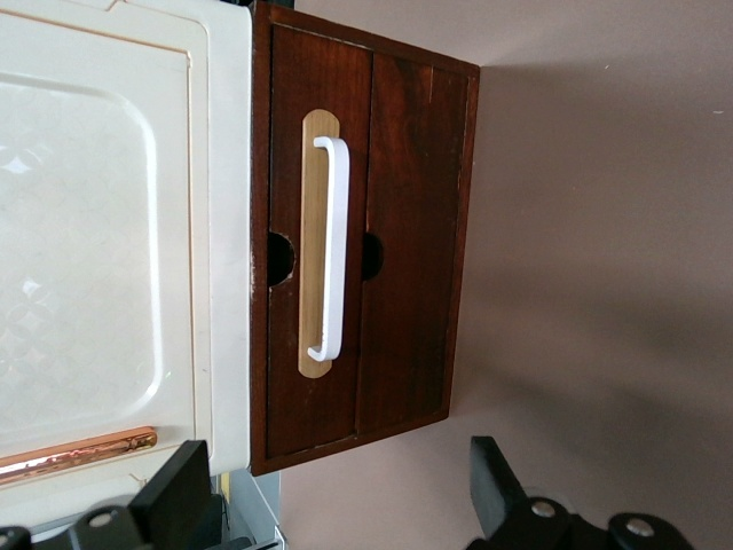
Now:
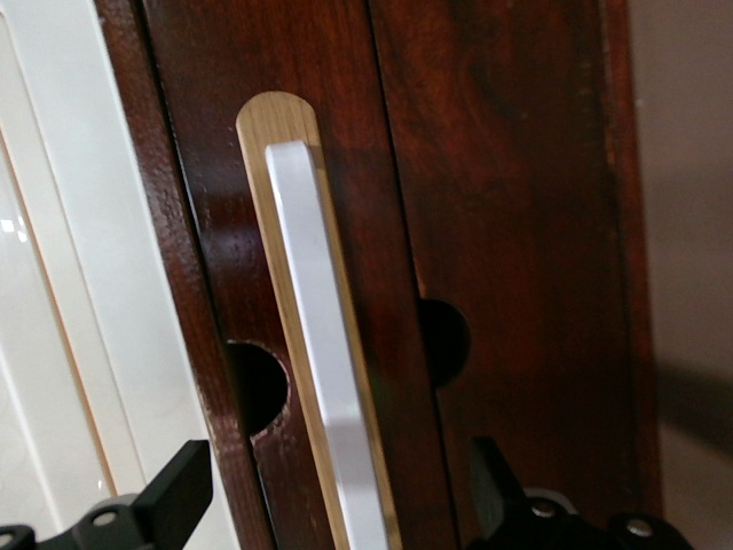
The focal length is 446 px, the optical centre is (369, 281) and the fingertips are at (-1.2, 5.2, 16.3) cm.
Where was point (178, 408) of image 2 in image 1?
[237, 262]
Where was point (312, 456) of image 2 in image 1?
[298, 305]
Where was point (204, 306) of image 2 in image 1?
[265, 208]
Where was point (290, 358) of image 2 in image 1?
[300, 248]
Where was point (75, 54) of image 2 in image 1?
[236, 62]
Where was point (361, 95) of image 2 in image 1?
[360, 123]
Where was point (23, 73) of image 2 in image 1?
[208, 63]
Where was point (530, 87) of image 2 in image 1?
[431, 142]
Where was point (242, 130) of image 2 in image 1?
[306, 124]
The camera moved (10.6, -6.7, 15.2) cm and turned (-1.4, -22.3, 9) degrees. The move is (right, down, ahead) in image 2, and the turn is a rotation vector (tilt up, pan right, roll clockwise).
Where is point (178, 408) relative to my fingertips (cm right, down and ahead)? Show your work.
Match in image 1: (237, 262)
Lens distortion: small
Corrected for the turn = (237, 262) rotated by (1.4, 22.3, -9) degrees = (412, 259)
Disparity in x = 412 - 178 = 234 px
Pixels from centre = 412 - 369 = 43 px
Depth = (focal length · move right - pixels from centre · move ahead) / disparity = (446 · 10.6 - 43 · 15.2) / 234 = (4727.6 - 653.6) / 234 = 4074 / 234 = 17.4 cm
Right of the camera = (x - centre x) · depth / focal length = (178 - 369) · 17.4 / 446 = -7.5 cm
Down from the camera = (y - centre y) · depth / focal length = (408 - 281) · 17.4 / 446 = 5.0 cm
From the fingertips = (right, down, depth) - fingertips = (-7.5, 5.0, 17.4) - (-1.2, 5.2, 16.3) = (-6.3, -0.2, 1.1) cm
Would the fingertips close on that exact spot? no
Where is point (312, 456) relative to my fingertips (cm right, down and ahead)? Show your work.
Match in image 1: (298, 305)
Lens distortion: small
Corrected for the turn = (298, 305) rotated by (1.4, 22.3, -9) degrees = (477, 291)
Disparity in x = 477 - 312 = 165 px
Pixels from centre = 477 - 369 = 108 px
Depth = (focal length · move right - pixels from centre · move ahead) / disparity = (446 · 10.6 - 108 · 15.2) / 165 = (4727.6 - 1641.6) / 165 = 3086 / 165 = 18.7 cm
Right of the camera = (x - centre x) · depth / focal length = (312 - 369) · 18.7 / 446 = -2.4 cm
Down from the camera = (y - centre y) · depth / focal length = (456 - 281) · 18.7 / 446 = 7.3 cm
From the fingertips = (right, down, depth) - fingertips = (-2.4, 7.3, 18.7) - (-1.2, 5.2, 16.3) = (-1.2, 2.1, 2.4) cm
Would the fingertips close on that exact spot? no
